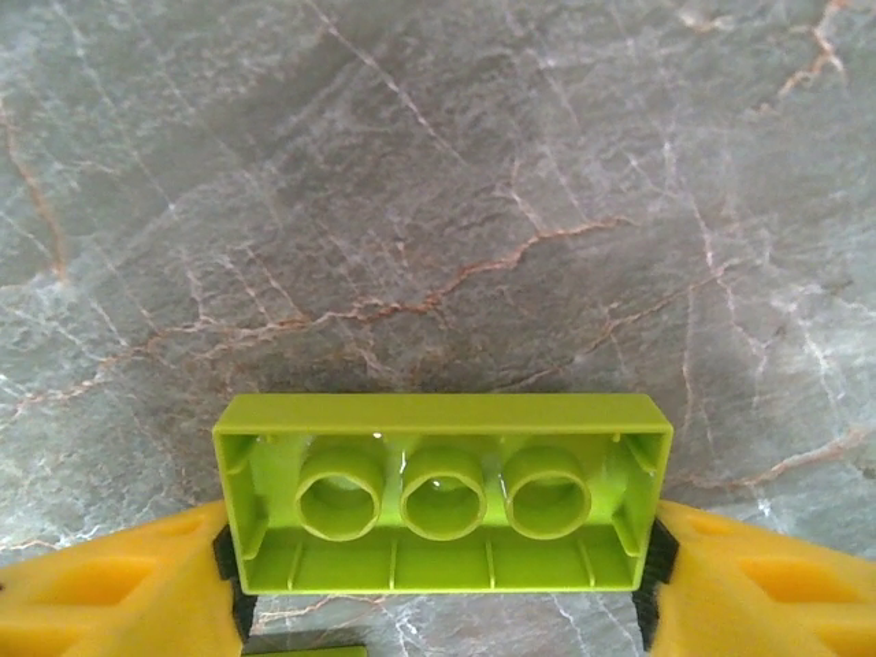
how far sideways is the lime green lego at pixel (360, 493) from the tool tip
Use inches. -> 0.5in to the left
